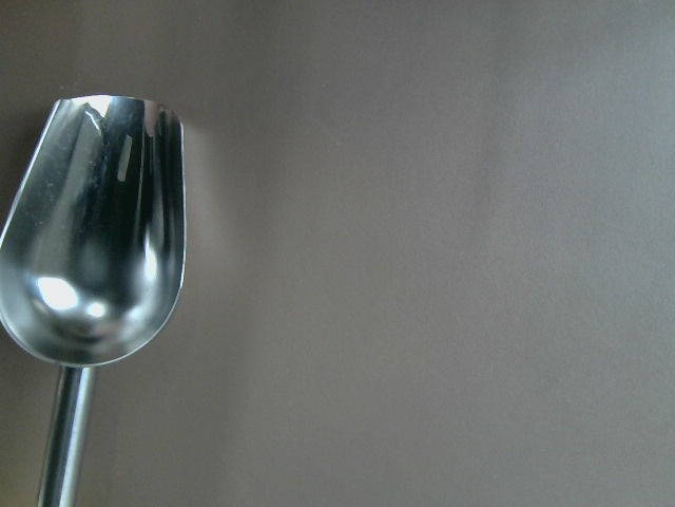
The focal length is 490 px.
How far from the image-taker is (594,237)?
0.300m

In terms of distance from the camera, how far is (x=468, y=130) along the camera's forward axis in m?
0.291

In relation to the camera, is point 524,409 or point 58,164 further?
point 524,409

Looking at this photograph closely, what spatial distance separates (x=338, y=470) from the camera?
31.2 cm

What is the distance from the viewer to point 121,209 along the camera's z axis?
0.274m

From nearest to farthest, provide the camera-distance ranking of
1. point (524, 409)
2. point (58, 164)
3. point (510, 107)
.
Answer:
point (58, 164) < point (510, 107) < point (524, 409)

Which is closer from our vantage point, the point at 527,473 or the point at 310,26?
the point at 310,26

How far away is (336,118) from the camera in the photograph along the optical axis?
28.8 cm

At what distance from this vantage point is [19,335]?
0.826ft

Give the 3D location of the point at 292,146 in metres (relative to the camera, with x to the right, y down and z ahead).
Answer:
(-0.027, -0.063, 0.289)

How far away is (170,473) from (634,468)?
0.300 meters

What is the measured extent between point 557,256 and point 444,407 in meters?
0.117

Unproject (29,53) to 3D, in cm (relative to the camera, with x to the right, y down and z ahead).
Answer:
(-17.9, -11.5, 28.0)

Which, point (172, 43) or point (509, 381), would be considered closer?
point (172, 43)

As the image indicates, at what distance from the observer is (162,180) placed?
27.6 centimetres

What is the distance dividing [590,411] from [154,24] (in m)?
0.355

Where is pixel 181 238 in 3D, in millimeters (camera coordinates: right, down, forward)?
(-87, -8, 269)

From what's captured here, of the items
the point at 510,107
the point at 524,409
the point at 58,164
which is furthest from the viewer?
the point at 524,409

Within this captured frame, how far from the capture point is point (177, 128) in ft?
0.914

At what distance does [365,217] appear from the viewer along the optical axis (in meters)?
0.295

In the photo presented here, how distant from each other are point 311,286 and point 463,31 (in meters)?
0.175

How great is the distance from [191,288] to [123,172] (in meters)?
0.078

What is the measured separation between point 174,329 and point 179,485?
102mm
